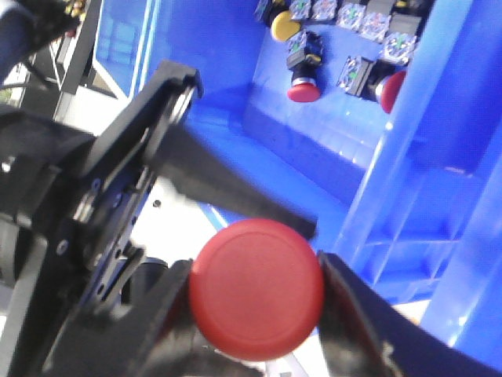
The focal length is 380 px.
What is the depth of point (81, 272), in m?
0.165
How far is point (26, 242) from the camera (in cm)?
14.2
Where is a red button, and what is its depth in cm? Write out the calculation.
Pixel: (256, 284)
Edges: (231, 225), (281, 355)
Span in pixels = √((281 - 231)² + (355 - 225)²) = 139 px
True span ≈ 3.5 cm
Depth = focal length × true span / span in pixels = 380 × 3.5 / 139 = 9.6 cm
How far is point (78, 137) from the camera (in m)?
0.158
